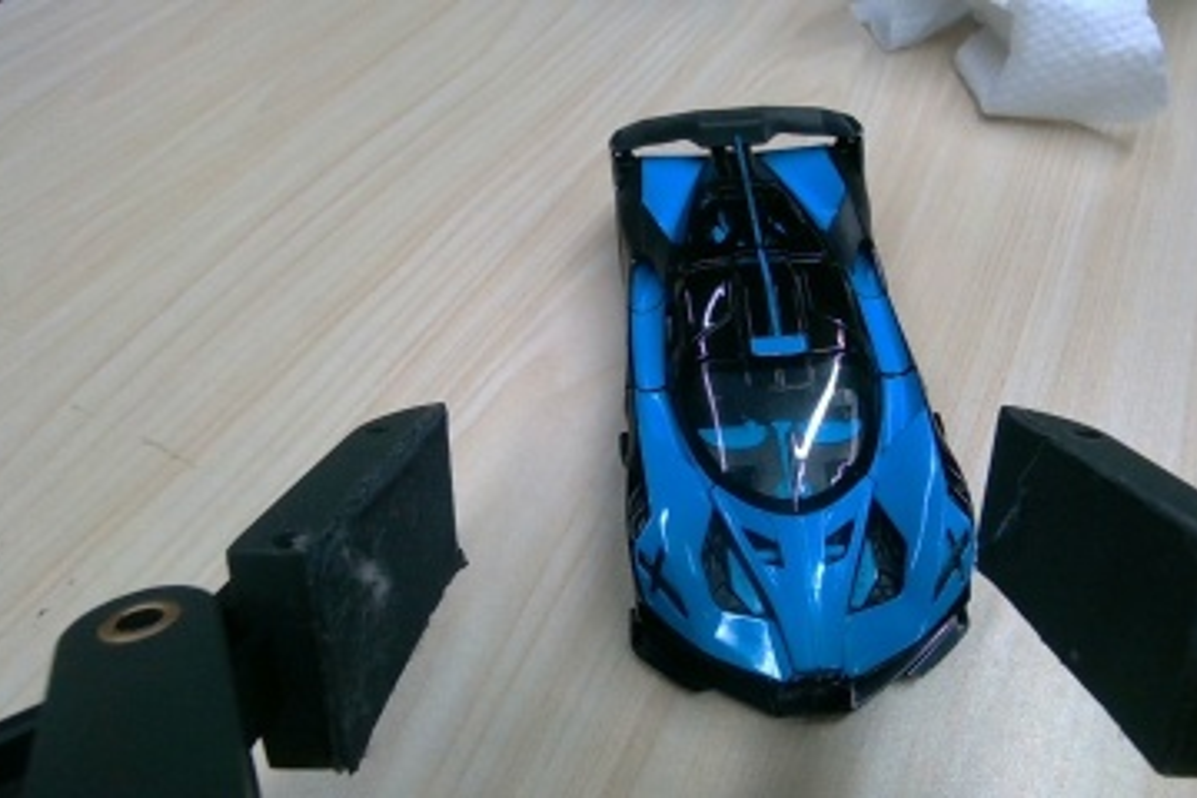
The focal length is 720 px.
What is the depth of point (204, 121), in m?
0.268
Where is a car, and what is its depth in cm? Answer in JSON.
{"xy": [802, 540], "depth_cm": 13.7}
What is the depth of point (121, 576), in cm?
16.2
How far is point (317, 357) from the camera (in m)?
0.197
